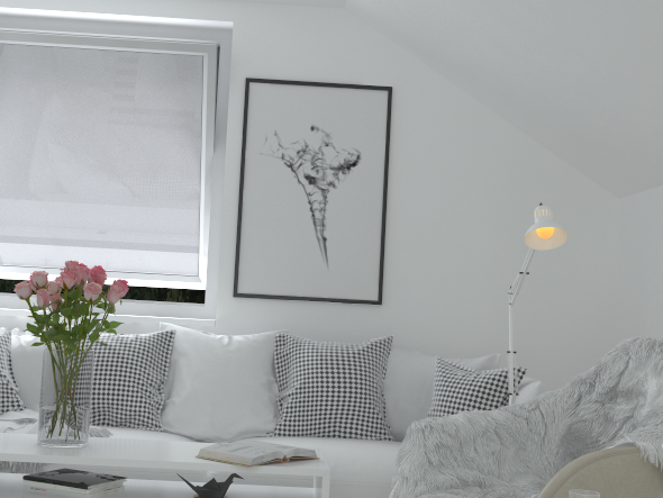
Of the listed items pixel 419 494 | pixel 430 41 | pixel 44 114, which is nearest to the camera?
pixel 419 494

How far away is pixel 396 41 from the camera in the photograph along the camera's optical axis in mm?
4885

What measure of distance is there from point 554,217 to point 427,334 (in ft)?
2.80

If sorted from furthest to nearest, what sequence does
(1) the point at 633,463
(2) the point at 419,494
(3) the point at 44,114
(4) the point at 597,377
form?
1. (3) the point at 44,114
2. (4) the point at 597,377
3. (2) the point at 419,494
4. (1) the point at 633,463

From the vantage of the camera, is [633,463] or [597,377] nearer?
[633,463]

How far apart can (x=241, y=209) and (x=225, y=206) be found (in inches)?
3.2

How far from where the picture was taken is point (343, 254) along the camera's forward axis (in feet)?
15.9

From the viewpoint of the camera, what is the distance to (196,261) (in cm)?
528

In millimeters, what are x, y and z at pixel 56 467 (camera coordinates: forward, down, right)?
(3659, 807, -1017)

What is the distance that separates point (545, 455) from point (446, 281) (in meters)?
1.80

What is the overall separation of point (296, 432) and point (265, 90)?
1.70 metres

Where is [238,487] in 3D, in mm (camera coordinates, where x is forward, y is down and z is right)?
(3398, 814, -317)

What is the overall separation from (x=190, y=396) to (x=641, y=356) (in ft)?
6.29

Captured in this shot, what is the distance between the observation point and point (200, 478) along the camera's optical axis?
371 centimetres

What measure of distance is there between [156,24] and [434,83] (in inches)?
56.0

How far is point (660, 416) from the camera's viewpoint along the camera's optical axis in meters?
2.80

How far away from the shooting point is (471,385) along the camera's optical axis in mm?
4007

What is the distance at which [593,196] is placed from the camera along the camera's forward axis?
195 inches

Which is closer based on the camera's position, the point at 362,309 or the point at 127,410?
the point at 127,410

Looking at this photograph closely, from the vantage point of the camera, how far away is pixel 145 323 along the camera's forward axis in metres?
4.77

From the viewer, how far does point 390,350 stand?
4.46 metres

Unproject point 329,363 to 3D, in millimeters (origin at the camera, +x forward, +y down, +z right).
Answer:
(4292, 493, -8)
